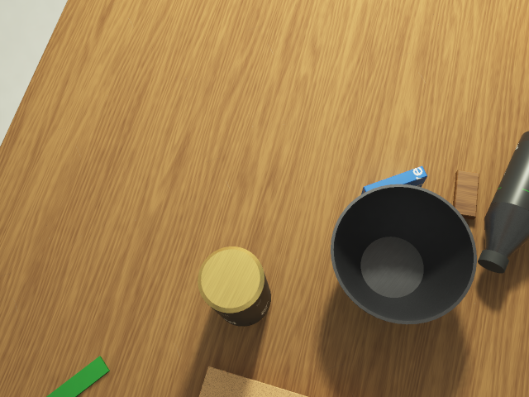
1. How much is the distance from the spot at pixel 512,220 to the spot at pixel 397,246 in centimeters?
13.0 cm
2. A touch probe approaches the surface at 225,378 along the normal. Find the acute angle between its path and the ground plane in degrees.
90°
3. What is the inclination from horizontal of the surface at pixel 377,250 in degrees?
0°
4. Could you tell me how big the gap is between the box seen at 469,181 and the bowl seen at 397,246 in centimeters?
4.7 cm
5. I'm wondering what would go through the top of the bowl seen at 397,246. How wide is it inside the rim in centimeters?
14.4 cm
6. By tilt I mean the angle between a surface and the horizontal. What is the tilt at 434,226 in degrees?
63°
